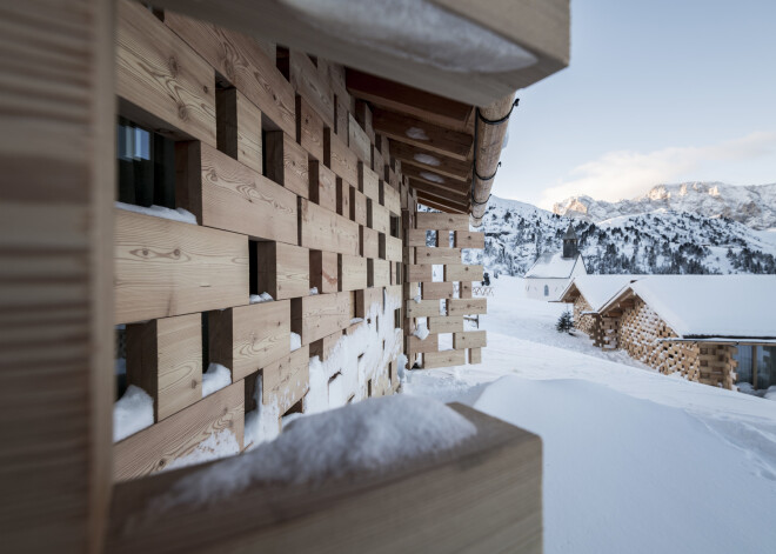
(1) Am I right that the protruding wooden block at 167,361 is wider than 400 mm? Answer yes or no.
Solution: no
(2) Looking at this photo, is the wooden block at 240,67 or the weathered wood plank at 175,268 farther from where the picture was taken?
Solution: the wooden block
